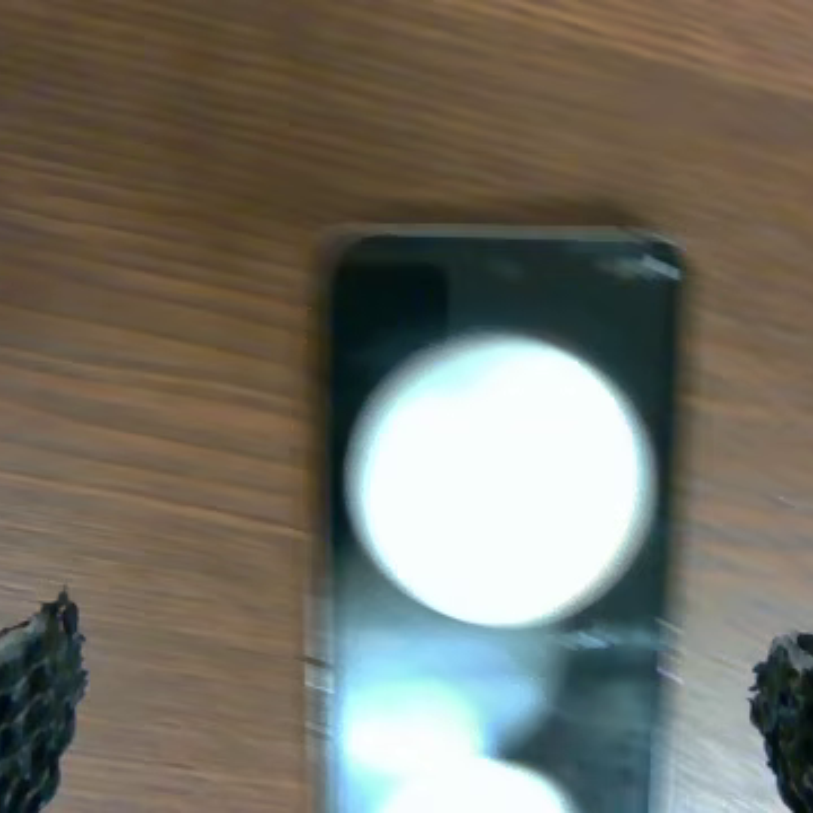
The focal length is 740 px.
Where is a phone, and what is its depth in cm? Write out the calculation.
Location: (502, 360)
Edge pixels: (323, 515), (668, 526)
Size in pixels = sqrt((668 - 323)^2 + (526 - 515)^2) = 345 px
Physical size ≈ 7.3 cm
Depth = focal length * physical size / size in pixels = 740 * 7.3 / 345 = 15.7 cm
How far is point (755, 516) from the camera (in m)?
0.16
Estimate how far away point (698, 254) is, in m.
0.15
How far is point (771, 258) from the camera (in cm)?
15.6
